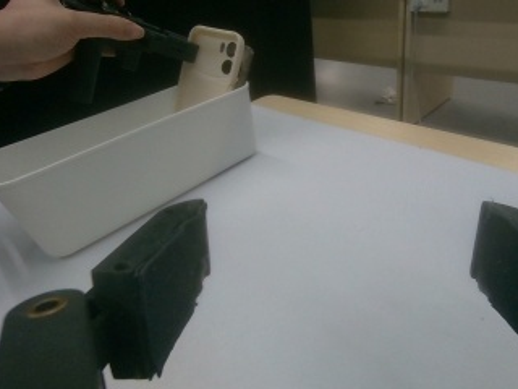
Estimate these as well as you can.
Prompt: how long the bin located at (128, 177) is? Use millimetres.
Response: 252 mm

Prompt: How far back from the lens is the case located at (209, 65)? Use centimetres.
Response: 43.8 cm

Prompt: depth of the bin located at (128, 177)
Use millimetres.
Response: 354 mm

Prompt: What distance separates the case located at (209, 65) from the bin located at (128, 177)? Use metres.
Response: 0.176 m

